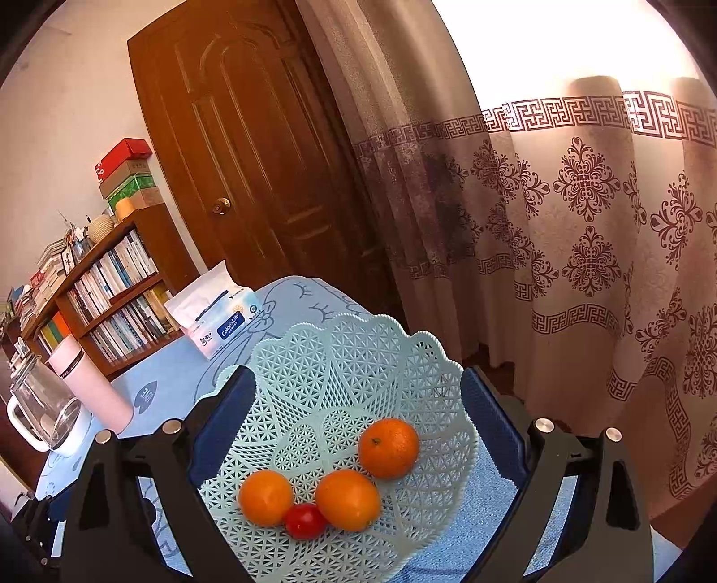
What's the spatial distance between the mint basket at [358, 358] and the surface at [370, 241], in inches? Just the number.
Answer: 40.2
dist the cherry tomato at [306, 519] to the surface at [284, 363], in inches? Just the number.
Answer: 5.7
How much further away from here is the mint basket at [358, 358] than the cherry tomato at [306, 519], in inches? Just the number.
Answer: 4.2
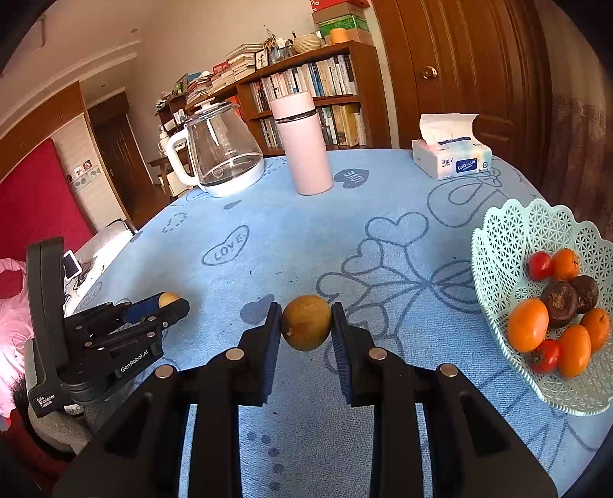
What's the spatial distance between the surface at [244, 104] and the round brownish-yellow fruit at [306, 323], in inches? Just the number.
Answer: 62.4
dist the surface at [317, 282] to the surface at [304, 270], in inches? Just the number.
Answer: 0.9
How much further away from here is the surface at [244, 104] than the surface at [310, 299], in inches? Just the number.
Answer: 46.1
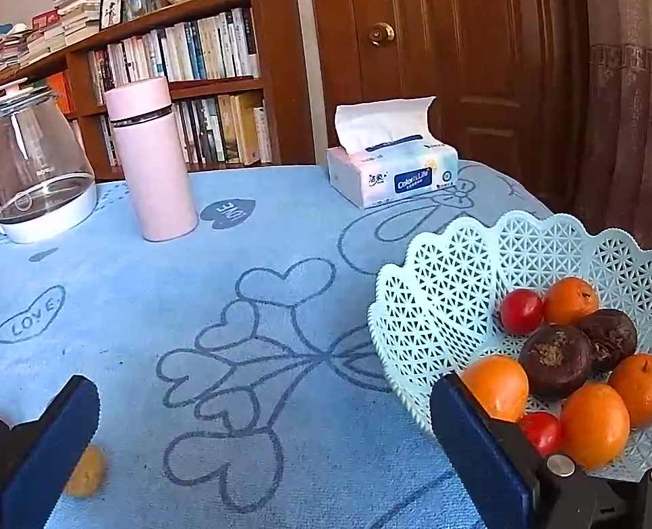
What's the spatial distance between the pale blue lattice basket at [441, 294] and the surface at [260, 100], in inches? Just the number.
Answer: 40.3
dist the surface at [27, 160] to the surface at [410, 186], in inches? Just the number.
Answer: 18.2
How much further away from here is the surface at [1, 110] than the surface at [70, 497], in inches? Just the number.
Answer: 8.0
